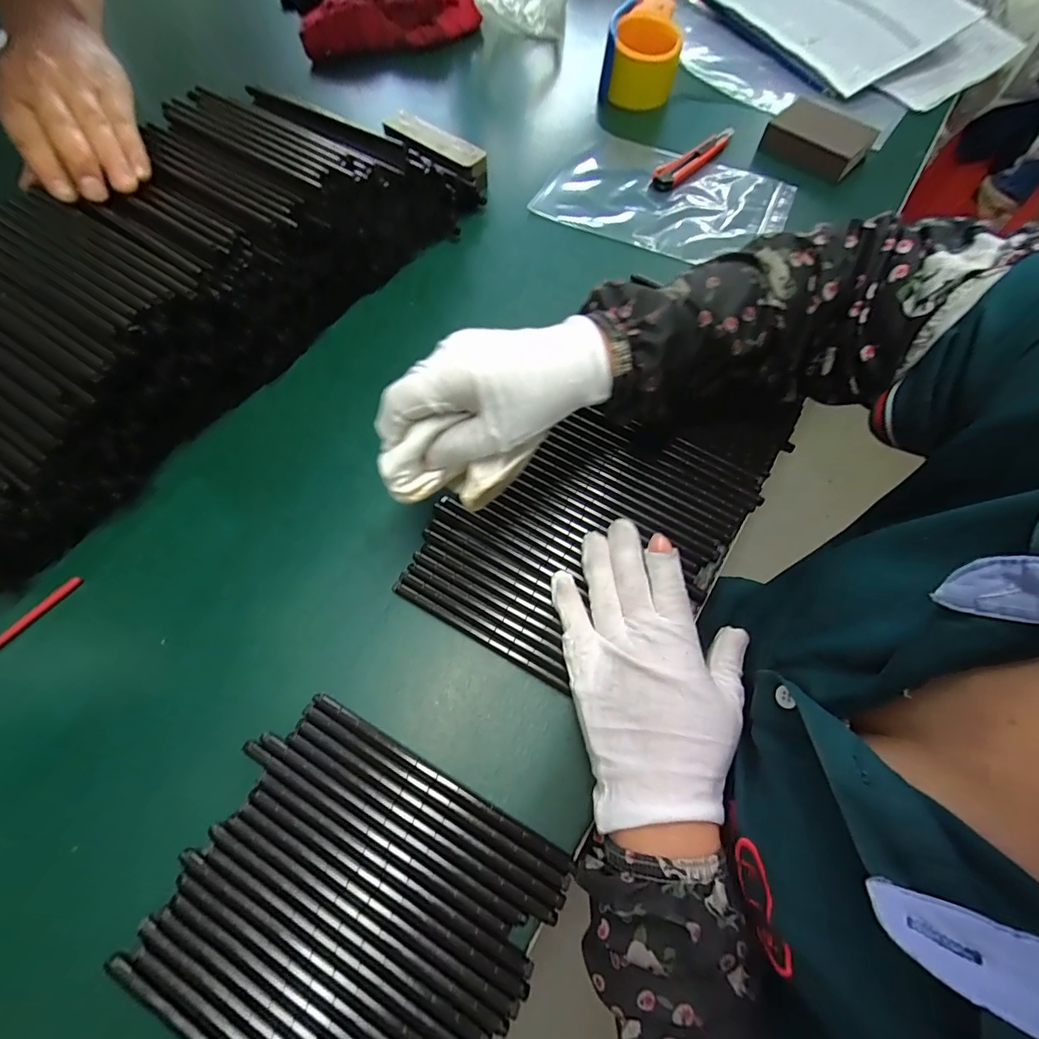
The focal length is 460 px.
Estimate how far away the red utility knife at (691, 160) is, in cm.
48.4
